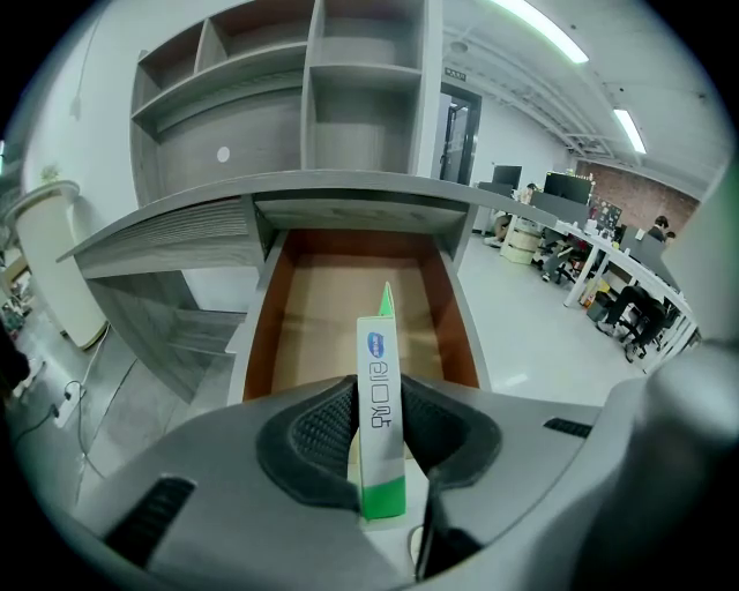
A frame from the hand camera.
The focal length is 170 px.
What's the camera depth reading for the open brown wooden drawer seen at (x=262, y=338)?
=> 130 mm
Tell me which of point (x=267, y=227) and the slim white-and-green cardboard box seen at (x=381, y=375) sits nearer to the lens.
=> The slim white-and-green cardboard box seen at (x=381, y=375)
Camera distance of point (x=442, y=167)?
=> 2952 mm
I'd like the distance from the camera to point (x=375, y=159).
=> 412 mm
Along the viewing direction, how far away is point (x=348, y=353)?
=> 168 mm
What's the spatial distance between the slim white-and-green cardboard box seen at (x=381, y=375) and the open brown wooden drawer seen at (x=262, y=338)?
=> 107 mm
Need to know the nearer one: point (x=495, y=260) or point (x=413, y=358).
=> Point (x=413, y=358)
How far does the camera sit from point (x=270, y=227)?
=> 166 mm
